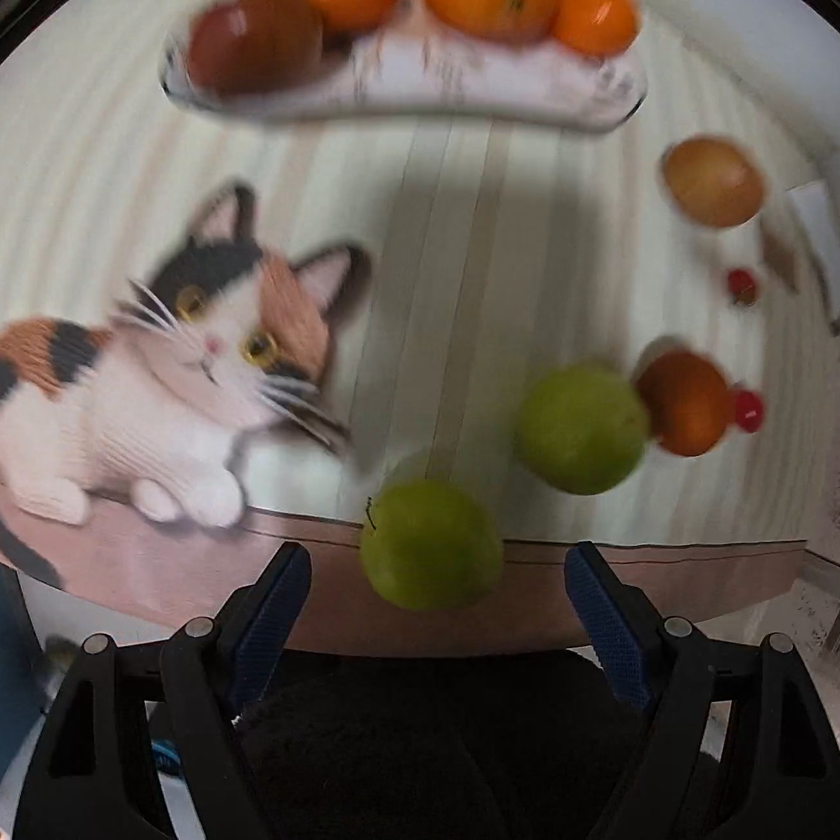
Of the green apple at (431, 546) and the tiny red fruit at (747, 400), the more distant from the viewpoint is the tiny red fruit.
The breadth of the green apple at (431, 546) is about 0.054 m.
